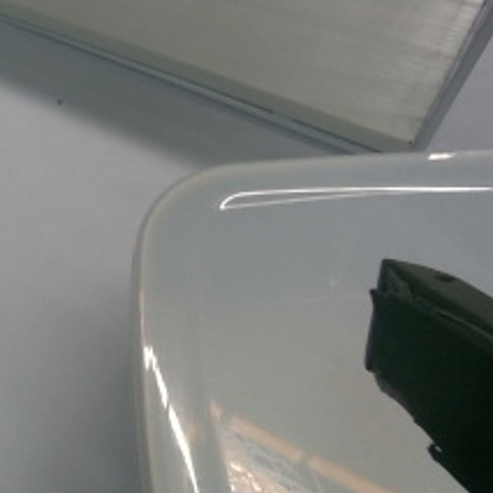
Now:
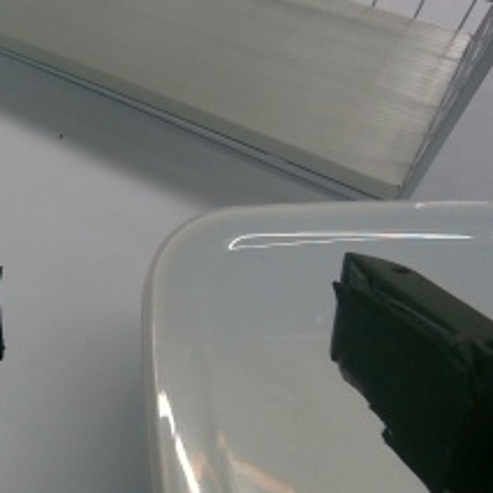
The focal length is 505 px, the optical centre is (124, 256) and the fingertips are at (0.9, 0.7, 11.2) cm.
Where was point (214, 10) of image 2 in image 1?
out of view
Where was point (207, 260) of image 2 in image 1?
[199, 222]
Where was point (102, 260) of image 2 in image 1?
[98, 230]
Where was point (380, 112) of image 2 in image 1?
[393, 64]
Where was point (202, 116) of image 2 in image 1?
[205, 76]
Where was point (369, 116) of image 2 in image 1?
[381, 70]
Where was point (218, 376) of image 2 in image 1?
[215, 343]
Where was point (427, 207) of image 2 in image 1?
[435, 158]
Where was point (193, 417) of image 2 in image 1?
[185, 386]
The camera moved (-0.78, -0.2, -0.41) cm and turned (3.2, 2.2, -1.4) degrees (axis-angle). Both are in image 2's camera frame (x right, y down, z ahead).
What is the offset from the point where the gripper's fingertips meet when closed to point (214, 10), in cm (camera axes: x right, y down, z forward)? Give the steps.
In image 1: out of view, so can't triangulate
Depth ~ 30.9 cm
Right of the camera = (x - centre x) * depth / focal length = (214 - 124) * 30.9 / 505 = 5.5 cm
Down from the camera = (y - centre y) * depth / focal length = (10 - 256) * 30.9 / 505 = -15.1 cm
Offset = (right, down, depth) - fingertips = (5.5, -15.1, 30.9) - (0.9, 0.7, 11.2) = (4.6, -15.8, 19.7) cm
Between the fingers? no
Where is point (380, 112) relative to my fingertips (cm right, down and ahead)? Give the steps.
In image 1: (393, 64)
Lens distortion: small
With the camera's turn undone = (393, 64) rotated by (-3.2, -2.2, 1.4) degrees = (368, 105)
Parallax in x = 368 - 380 = -12 px
Pixels from centre = 368 - 124 = 244 px
Depth = (focal length * move right - pixels from centre * move ahead) / parallax = (505 * (-0.78) - 244 * (-0.41)) / (-12) = (-393.9 - (-100.04)) / (-12) = -293.86 / (-12) = 24.5 cm
Right of the camera ~ 12.6 cm
Down from the camera ~ -7.1 cm
Offset = (right, down, depth) - fingertips = (12.6, -7.1, 24.5) - (0.9, 0.7, 11.2) = (11.7, -7.8, 13.3) cm
Between the fingers? no
